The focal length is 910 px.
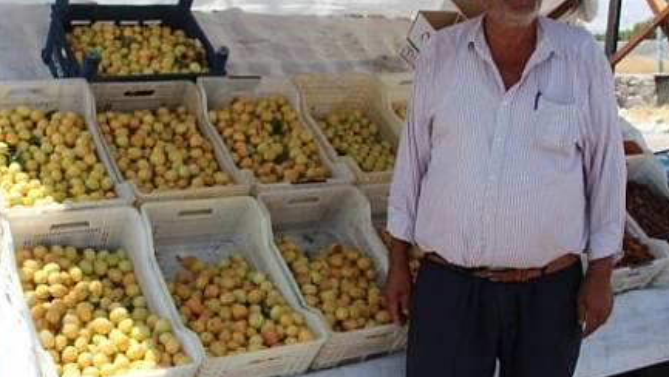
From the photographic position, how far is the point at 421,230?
2.77m

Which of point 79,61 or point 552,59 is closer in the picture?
point 552,59

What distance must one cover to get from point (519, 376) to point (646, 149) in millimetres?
2418

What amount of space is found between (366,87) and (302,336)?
1.69 meters

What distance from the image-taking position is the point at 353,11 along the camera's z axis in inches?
193

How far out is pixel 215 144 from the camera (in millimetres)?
3602

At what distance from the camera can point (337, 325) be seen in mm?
3060

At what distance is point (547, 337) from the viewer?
274 centimetres

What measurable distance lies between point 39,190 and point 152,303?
1.83 ft

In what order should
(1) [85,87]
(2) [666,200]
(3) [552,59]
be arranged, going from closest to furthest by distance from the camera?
(3) [552,59] < (1) [85,87] < (2) [666,200]

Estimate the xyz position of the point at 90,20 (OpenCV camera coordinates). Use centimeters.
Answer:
(-106, -73, 393)

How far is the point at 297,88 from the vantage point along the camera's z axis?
406cm

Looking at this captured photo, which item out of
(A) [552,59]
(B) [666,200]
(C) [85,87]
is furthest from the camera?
(B) [666,200]

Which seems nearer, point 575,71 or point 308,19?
point 575,71

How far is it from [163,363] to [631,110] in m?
16.4

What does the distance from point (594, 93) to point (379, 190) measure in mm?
1214

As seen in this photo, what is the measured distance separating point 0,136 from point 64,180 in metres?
0.29

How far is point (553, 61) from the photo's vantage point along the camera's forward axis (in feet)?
8.53

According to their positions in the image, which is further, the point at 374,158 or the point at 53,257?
the point at 374,158

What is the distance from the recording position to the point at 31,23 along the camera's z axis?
390cm

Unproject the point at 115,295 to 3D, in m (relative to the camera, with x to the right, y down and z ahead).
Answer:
(-0.72, 0.35, 2.95)

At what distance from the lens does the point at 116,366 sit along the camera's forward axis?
2.62 m

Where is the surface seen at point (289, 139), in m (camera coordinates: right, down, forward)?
(-0.19, -0.20, 3.79)
